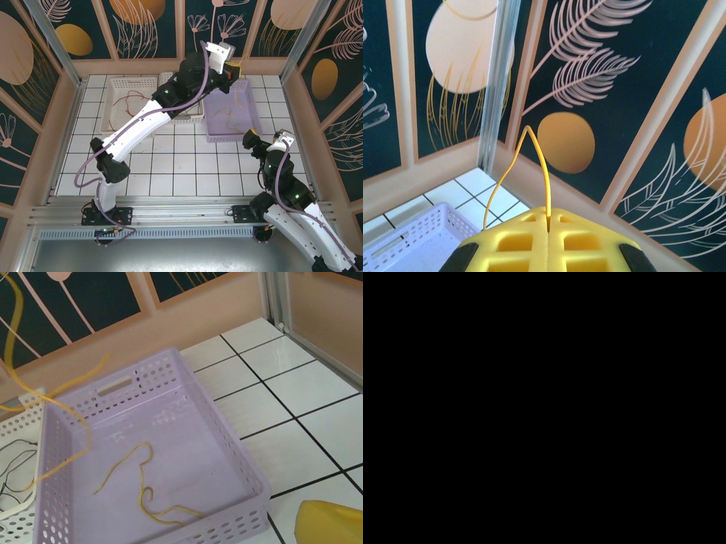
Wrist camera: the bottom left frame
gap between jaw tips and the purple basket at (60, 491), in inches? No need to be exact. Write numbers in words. Fifteen inches
